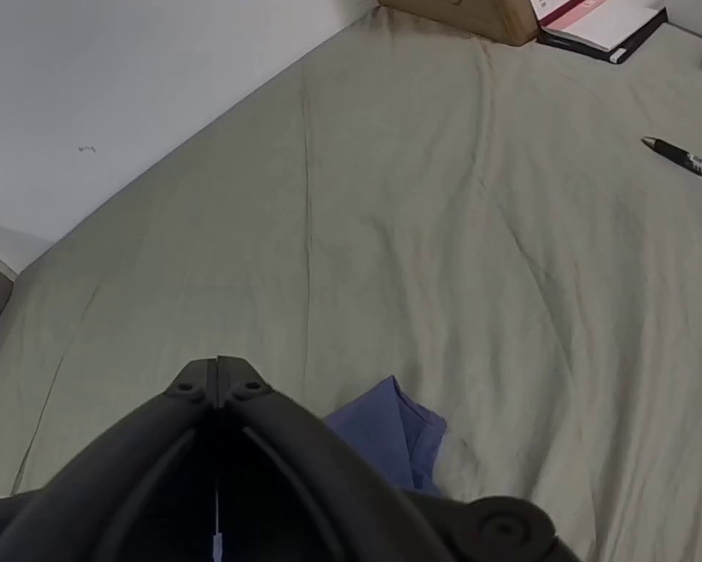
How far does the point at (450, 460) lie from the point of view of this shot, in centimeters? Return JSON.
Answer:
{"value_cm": 29.3}
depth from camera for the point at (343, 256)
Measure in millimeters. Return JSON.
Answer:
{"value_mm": 469}
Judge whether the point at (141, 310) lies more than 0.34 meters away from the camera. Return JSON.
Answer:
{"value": true}
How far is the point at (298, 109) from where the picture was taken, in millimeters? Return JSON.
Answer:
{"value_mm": 779}
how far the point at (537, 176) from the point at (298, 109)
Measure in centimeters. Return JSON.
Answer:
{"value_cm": 53.7}
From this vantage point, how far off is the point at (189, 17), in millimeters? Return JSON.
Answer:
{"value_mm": 842}
